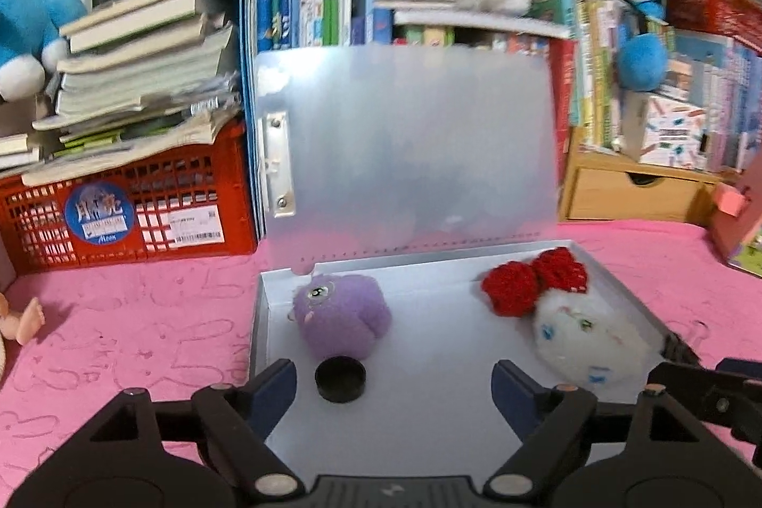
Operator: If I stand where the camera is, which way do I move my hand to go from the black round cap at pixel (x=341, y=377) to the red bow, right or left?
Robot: right
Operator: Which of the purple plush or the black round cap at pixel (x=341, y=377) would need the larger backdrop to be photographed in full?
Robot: the purple plush
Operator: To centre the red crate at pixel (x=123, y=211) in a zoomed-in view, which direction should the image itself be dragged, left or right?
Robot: right
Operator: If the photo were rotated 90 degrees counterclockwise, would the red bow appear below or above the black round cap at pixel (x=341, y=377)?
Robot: above
